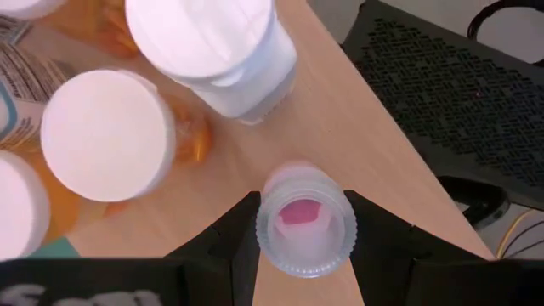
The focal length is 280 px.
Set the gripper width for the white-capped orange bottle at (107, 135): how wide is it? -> 45 mm
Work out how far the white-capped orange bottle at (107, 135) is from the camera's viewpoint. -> 92 mm
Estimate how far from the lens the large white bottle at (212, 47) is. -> 72 mm
